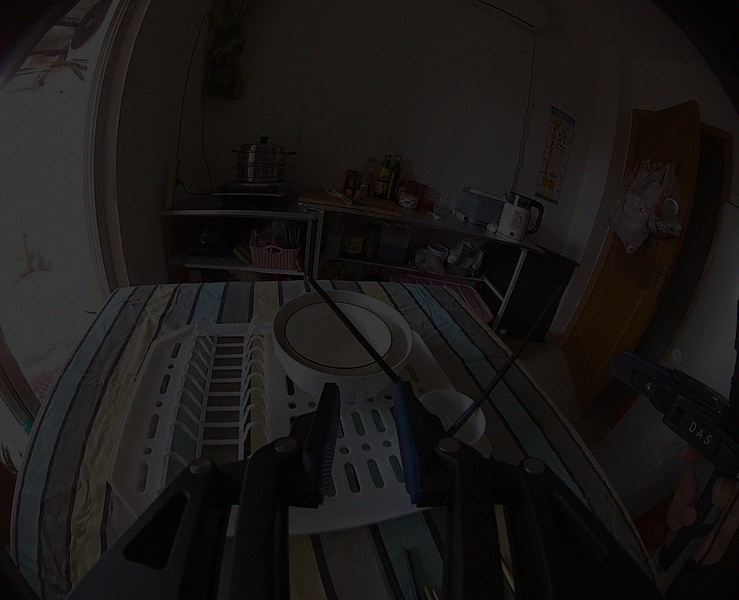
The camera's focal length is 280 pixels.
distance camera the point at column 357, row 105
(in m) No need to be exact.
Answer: 1.2 meters.
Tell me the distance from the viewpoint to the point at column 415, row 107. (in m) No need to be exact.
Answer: 1.2 meters.
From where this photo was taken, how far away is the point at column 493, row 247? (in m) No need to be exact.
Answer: 1.6 meters.
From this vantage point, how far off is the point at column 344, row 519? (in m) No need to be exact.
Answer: 0.2 meters.
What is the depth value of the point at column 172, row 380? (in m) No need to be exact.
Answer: 0.3 meters.
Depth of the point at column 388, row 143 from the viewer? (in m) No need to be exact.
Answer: 1.3 meters.
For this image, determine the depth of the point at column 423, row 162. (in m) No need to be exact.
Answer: 1.4 meters.
